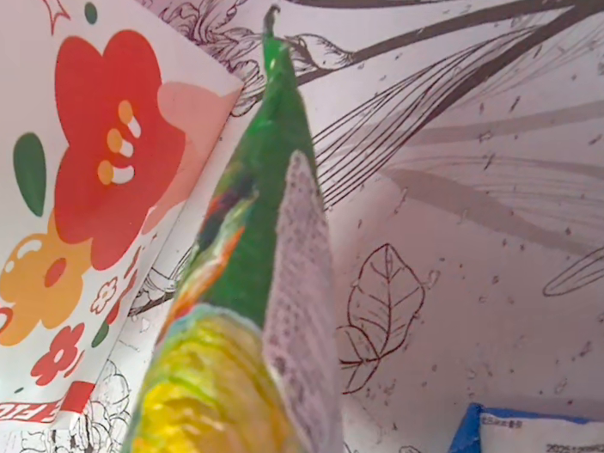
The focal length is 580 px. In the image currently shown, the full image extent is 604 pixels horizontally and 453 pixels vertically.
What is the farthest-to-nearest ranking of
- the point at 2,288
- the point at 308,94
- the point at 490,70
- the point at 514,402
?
the point at 308,94 > the point at 490,70 > the point at 514,402 > the point at 2,288

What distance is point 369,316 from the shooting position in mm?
249

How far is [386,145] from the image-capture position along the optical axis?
270mm

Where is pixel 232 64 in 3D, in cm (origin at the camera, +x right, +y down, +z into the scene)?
(-4.1, -8.1, 33.5)

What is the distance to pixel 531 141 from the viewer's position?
24.3 cm

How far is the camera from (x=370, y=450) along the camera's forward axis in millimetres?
231

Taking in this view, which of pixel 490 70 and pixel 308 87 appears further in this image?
pixel 308 87

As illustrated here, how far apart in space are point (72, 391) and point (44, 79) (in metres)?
0.159

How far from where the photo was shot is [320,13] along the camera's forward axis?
1.025 feet

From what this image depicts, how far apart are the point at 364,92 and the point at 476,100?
0.047m

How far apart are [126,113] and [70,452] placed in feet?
0.644

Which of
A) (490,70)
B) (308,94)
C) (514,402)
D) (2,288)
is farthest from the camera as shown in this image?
(308,94)

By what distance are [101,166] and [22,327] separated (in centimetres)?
6.8

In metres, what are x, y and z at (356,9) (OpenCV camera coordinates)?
(0.019, -0.090, 0.302)

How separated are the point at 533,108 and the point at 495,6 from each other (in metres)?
0.045

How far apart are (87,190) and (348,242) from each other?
0.112 meters

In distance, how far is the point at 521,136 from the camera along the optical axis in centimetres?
24.5

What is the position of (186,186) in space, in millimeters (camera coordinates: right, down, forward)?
(-59, -19, 294)

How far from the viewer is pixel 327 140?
0.286 metres

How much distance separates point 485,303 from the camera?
23.1 centimetres

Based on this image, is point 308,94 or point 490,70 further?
point 308,94

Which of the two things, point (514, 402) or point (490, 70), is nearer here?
point (514, 402)

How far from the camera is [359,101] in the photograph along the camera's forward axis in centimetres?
28.4
